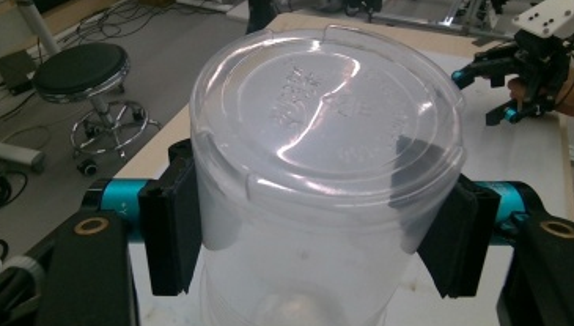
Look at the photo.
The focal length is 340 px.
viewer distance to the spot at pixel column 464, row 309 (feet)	1
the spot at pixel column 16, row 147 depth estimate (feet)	5
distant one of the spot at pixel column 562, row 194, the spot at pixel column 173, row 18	spot at pixel column 173, row 18
